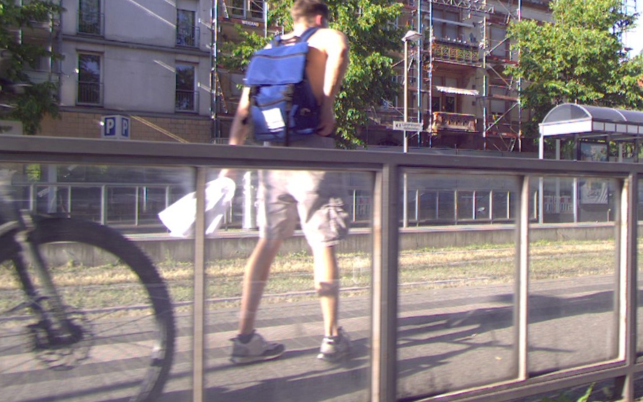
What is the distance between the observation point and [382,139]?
6.41ft

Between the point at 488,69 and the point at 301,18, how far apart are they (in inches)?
1322

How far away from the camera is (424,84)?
32.5 metres

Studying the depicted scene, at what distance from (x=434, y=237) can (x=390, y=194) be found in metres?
10.8

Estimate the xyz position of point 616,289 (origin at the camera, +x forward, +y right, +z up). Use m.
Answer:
(4.62, 2.30, -0.66)

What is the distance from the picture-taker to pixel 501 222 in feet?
7.33

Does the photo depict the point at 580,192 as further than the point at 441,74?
No

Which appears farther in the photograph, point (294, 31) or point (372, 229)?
point (294, 31)

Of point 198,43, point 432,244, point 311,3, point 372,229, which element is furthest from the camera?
point 198,43

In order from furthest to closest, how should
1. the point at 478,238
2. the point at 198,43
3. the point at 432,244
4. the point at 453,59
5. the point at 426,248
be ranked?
the point at 453,59
the point at 198,43
the point at 478,238
the point at 432,244
the point at 426,248

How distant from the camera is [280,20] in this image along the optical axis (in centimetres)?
296

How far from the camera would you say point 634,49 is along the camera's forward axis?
29.9m

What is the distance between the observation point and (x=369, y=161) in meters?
1.94

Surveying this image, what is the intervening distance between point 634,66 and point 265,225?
32.4m

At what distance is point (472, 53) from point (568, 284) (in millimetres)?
29635

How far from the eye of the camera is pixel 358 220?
1947mm

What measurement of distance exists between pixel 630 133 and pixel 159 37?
62.8 ft

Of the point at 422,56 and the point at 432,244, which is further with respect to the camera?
the point at 422,56

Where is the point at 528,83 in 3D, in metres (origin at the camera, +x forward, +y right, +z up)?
(32.84, 11.50, 6.26)

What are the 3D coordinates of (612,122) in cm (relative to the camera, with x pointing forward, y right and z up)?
(1570, 779, 201)

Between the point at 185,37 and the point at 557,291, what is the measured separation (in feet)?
82.6

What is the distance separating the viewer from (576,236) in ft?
44.5

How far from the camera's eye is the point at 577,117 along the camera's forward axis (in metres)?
15.5
